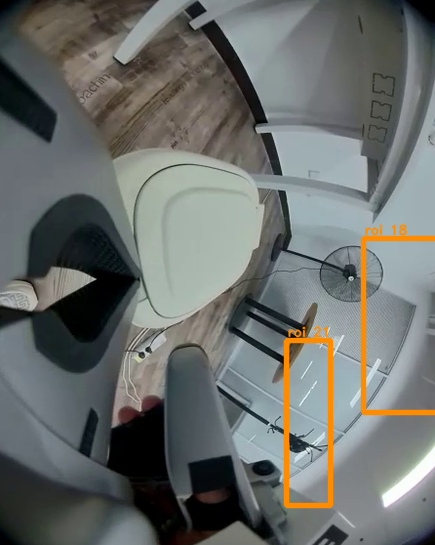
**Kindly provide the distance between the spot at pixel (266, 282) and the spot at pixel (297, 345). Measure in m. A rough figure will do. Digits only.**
1.2

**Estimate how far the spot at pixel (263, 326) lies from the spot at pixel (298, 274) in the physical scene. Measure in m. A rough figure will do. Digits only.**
1.0

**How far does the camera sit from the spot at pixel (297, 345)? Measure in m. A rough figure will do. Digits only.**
1.1

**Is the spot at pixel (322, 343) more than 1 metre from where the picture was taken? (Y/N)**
Y.

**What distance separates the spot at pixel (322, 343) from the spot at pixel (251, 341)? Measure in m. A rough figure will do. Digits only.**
1.1

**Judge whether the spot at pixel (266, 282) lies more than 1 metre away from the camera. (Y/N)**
Y.

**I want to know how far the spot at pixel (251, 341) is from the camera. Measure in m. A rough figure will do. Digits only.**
1.6

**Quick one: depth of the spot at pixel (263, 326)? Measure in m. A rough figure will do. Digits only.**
2.2

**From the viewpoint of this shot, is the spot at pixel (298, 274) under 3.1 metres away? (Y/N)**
Y.

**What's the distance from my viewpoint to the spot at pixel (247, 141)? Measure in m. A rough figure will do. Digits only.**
0.7

